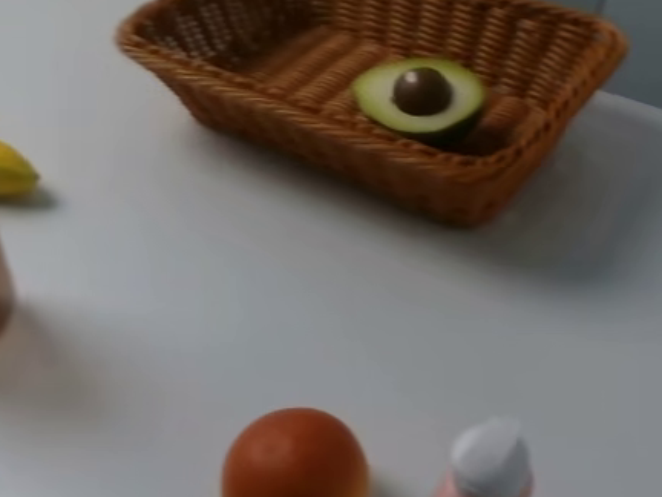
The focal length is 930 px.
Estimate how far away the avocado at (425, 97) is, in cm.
60.5
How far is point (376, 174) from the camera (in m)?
0.544
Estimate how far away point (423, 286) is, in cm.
52.6
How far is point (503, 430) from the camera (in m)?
0.323
